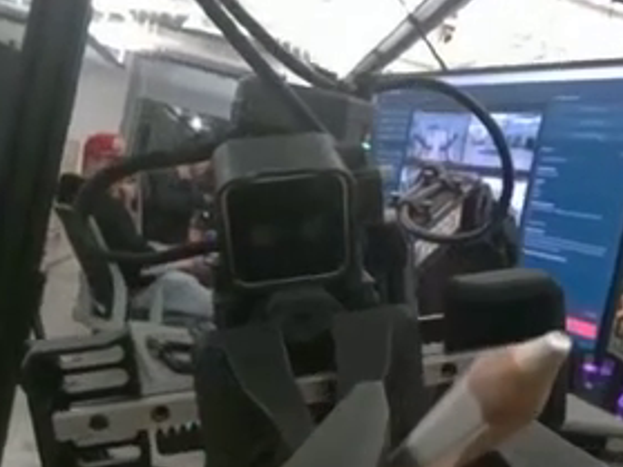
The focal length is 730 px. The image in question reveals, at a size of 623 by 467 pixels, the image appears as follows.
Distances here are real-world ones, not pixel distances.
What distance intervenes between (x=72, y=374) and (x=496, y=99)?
1063 mm

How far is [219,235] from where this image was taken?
10.10 inches

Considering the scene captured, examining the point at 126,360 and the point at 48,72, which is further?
the point at 48,72

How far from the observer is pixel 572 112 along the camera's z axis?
1.047m

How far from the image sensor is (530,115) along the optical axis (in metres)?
1.123

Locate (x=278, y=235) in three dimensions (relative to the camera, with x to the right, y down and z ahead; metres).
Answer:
(-0.011, 0.001, 0.258)

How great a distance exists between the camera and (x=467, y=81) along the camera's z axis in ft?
4.180

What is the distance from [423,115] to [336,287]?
3.762 ft

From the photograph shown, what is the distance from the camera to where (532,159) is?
110.0 cm

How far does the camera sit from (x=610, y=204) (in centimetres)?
96.3

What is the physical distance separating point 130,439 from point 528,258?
3.005 ft

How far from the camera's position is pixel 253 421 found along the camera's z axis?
227 millimetres

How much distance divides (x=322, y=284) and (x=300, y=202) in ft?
0.102

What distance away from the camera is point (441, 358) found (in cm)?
25.6

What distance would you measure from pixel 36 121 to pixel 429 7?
3.518m

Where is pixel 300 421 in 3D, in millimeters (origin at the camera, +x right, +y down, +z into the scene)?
(-3, 57, 217)

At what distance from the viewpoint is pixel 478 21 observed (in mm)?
4287

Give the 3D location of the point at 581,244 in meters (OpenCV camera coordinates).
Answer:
(0.377, 0.016, 0.992)

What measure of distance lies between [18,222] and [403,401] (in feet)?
1.373
